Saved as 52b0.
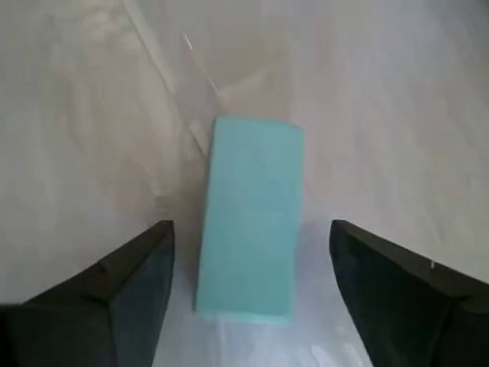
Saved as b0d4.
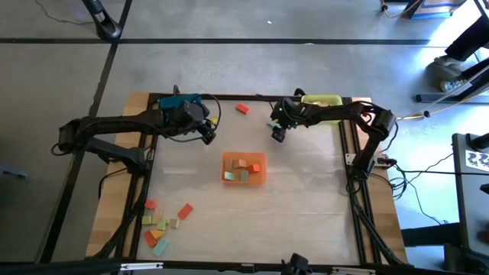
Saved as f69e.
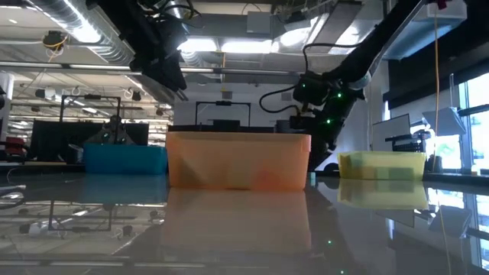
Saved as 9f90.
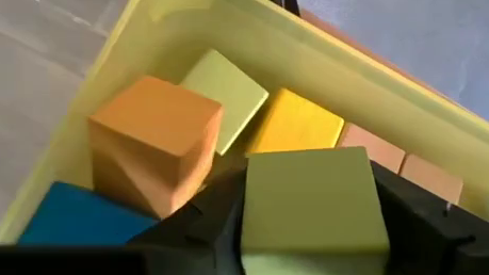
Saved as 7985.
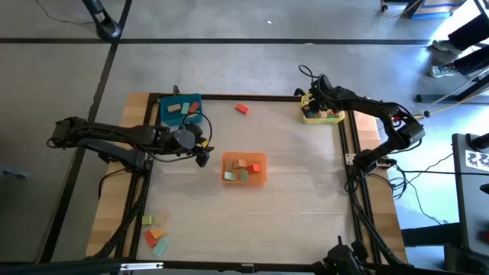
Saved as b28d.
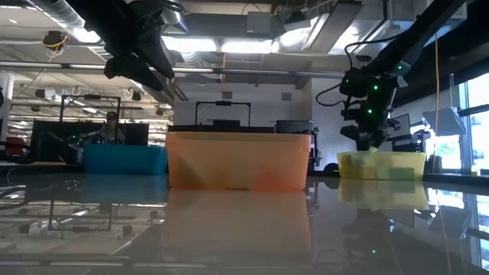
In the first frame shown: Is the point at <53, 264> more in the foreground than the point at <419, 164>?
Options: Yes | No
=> Yes
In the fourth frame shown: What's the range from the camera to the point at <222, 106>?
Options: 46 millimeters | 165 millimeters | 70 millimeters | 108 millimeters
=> 108 millimeters
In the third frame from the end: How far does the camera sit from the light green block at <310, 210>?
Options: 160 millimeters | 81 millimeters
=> 81 millimeters
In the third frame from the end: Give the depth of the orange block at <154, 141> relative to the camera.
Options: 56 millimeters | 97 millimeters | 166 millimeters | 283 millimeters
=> 97 millimeters
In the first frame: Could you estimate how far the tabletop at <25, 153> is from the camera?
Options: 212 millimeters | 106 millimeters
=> 106 millimeters
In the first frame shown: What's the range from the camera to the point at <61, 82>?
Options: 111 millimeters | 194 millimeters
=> 111 millimeters
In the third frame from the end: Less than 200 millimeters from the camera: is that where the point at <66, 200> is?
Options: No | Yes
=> Yes
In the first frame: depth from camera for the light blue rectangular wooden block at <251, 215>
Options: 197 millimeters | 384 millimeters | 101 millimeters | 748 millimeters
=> 101 millimeters
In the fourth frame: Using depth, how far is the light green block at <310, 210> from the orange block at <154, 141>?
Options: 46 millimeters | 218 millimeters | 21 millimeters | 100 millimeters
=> 46 millimeters
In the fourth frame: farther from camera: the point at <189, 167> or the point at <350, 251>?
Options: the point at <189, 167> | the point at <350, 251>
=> the point at <189, 167>
